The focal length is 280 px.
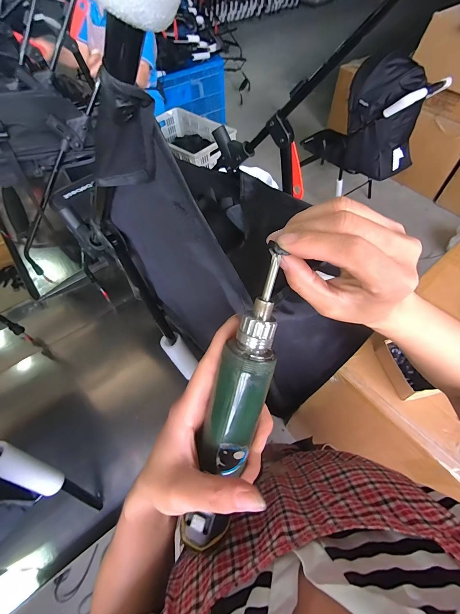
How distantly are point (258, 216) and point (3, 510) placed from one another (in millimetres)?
670

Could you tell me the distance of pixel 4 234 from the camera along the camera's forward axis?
44.45 inches

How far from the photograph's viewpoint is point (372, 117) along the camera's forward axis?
1624mm

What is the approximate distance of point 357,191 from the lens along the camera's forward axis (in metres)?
2.358

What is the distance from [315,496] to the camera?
0.263 metres

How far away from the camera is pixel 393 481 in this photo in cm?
26.2

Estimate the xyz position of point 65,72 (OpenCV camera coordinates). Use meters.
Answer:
(-0.634, -0.902, 1.093)

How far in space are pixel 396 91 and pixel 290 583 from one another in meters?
2.053

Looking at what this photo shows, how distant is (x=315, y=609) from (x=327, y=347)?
248 mm

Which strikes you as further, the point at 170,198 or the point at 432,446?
the point at 432,446

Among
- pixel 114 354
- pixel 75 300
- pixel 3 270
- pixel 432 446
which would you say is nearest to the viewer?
pixel 432 446

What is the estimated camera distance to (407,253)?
0.172m

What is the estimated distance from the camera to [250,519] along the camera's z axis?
25.7 centimetres

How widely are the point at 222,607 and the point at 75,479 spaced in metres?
0.603

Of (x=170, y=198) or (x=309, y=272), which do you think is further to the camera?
(x=170, y=198)

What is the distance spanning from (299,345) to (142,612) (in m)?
0.306

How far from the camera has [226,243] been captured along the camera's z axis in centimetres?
54.9

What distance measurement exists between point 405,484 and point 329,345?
0.161m

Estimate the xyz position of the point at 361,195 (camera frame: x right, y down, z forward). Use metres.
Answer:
(1.091, -0.925, 2.346)

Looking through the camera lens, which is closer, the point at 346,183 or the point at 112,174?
the point at 112,174

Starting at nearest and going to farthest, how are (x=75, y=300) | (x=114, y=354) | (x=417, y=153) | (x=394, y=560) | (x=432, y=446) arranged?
(x=394, y=560)
(x=432, y=446)
(x=114, y=354)
(x=75, y=300)
(x=417, y=153)

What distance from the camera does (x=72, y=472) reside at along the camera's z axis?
0.653 m

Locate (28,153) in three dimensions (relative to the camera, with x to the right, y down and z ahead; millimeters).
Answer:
(-538, -410, 758)
